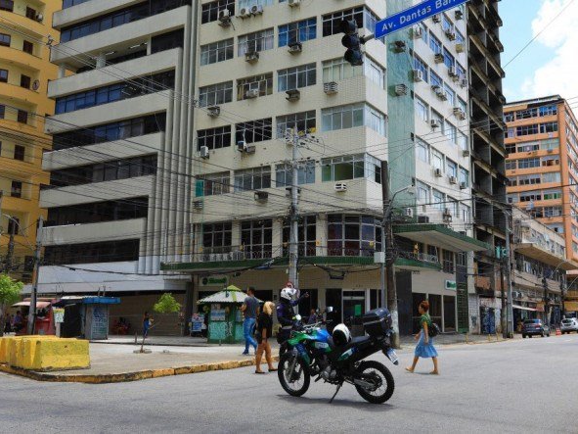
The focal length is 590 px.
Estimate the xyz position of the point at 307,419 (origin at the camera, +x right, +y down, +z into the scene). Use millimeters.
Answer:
(231, 2492, 7314)

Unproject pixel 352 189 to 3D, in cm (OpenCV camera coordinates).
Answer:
(370, -159, 3433)

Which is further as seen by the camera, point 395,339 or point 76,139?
point 76,139

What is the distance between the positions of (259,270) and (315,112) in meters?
10.5

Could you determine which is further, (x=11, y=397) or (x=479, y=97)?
(x=479, y=97)

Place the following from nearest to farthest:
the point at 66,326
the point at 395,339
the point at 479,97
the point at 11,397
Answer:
the point at 11,397 → the point at 395,339 → the point at 66,326 → the point at 479,97

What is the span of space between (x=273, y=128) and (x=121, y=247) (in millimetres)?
14773

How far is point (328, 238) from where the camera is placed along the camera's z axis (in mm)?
35048

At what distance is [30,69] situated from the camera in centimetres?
5501

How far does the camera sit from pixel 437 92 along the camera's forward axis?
4457cm

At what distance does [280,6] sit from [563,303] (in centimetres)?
5783

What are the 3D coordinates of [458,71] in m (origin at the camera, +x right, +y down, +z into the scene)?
(14.52, -12.52, 50.14)

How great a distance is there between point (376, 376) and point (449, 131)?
41.5 m

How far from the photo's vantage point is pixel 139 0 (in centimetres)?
4680

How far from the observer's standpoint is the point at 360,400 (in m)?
8.81

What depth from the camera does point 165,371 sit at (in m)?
12.8

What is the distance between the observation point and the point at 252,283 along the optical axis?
38.6 metres

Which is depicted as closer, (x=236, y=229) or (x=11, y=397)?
(x=11, y=397)

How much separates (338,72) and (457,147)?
16.5 meters

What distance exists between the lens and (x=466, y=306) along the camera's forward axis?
4870cm

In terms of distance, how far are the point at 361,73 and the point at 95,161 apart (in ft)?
73.9

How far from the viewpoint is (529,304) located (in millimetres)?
68302

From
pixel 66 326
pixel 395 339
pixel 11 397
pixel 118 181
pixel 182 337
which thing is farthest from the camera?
pixel 118 181
